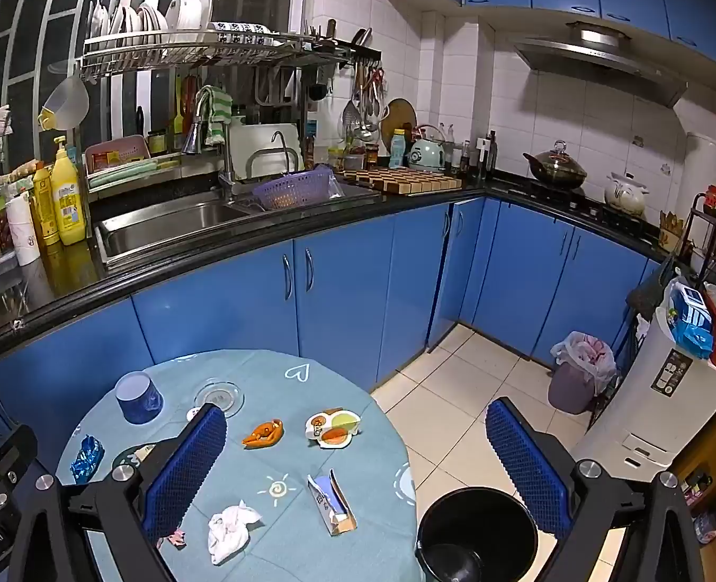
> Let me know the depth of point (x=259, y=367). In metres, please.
It's 0.560 m away.
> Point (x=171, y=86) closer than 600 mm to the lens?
Nope
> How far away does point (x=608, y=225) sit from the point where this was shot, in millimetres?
Approximately 1109 mm.
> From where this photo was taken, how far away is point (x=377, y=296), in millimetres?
Roughly 1051 mm.
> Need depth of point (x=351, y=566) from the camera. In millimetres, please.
About 263 mm from the camera.
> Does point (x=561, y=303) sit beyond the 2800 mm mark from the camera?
Nope
